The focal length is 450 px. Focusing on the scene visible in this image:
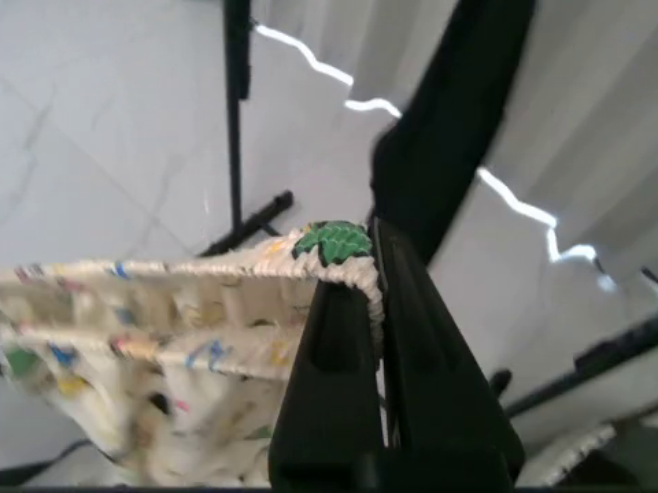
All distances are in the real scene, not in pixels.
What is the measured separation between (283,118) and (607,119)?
90.9 cm

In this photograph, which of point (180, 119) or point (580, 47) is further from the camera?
point (180, 119)

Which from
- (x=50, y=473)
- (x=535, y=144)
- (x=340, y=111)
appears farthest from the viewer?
(x=340, y=111)

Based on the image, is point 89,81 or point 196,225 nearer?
point 196,225

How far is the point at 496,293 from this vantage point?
120.4cm

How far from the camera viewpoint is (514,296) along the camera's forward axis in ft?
3.96

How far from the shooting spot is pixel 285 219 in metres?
1.23

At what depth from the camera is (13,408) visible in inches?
34.33

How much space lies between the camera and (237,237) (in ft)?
3.72

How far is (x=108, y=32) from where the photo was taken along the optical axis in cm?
151.5

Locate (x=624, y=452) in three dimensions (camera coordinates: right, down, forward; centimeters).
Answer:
(55.4, 38.7, 82.6)

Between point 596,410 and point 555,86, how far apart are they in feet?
2.65

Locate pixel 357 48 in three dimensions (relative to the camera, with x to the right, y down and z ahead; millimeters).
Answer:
(89, -625, 1402)

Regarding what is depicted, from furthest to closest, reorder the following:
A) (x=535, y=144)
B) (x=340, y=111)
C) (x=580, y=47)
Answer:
1. (x=340, y=111)
2. (x=535, y=144)
3. (x=580, y=47)

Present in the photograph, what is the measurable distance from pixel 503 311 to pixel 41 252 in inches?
45.75

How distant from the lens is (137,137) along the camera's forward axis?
129.2 centimetres

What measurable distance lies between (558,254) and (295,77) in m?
1.03

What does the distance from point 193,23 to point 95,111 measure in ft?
1.78

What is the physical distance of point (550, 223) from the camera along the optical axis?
1.34 metres

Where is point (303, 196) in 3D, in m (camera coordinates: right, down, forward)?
(-0.072, -0.144, 1.280)

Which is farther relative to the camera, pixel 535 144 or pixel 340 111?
pixel 340 111

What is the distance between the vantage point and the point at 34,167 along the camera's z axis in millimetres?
1175

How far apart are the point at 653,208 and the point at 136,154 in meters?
1.37
